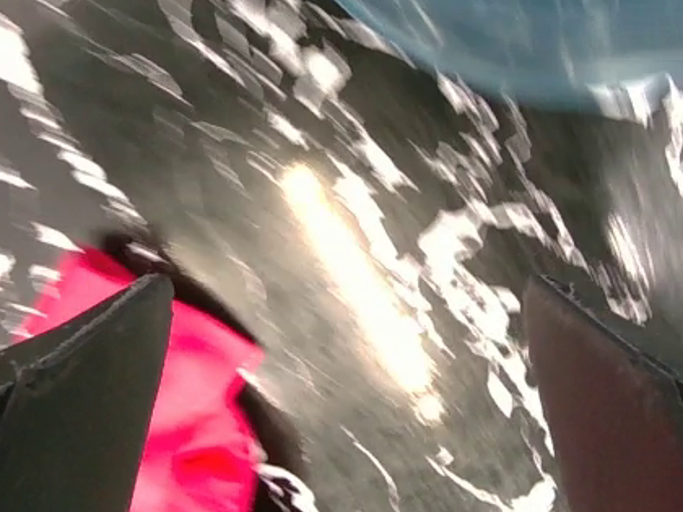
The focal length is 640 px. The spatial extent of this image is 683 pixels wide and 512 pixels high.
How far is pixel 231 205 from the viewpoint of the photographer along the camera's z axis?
0.838ft

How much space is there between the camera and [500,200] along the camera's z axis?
0.226 m

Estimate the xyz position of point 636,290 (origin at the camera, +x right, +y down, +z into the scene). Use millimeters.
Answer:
(105, 12, 226)

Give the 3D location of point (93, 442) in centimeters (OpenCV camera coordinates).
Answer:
(-4.1, 3.1, 10.9)

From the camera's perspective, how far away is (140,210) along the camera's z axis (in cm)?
26.8

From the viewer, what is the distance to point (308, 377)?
10.94 inches

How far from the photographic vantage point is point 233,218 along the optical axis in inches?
10.13

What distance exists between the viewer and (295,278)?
261 millimetres

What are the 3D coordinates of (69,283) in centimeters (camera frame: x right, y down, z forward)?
(-11.3, 1.1, 26.6)

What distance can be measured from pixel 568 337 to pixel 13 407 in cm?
9.5

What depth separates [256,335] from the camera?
0.276m

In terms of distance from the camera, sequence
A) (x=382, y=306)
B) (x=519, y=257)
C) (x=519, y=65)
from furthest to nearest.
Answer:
(x=382, y=306) > (x=519, y=257) > (x=519, y=65)

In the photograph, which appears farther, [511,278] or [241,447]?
[241,447]

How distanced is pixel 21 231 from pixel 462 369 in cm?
20.3

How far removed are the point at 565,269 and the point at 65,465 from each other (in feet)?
0.594

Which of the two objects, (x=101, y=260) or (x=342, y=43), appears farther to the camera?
(x=101, y=260)

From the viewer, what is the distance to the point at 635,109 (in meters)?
0.203

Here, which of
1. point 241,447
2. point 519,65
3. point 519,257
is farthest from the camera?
point 241,447

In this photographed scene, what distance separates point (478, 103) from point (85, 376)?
0.520 feet

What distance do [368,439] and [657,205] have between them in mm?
152

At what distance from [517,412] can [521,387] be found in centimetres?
1.2

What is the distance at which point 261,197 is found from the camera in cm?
25.1

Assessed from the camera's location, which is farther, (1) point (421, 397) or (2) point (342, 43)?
(1) point (421, 397)
